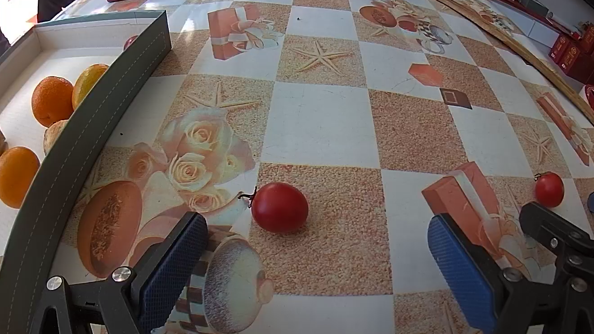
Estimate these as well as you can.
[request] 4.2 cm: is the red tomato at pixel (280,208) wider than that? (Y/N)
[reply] N.
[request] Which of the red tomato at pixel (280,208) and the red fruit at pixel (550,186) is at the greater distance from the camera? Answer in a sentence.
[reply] The red fruit is farther.
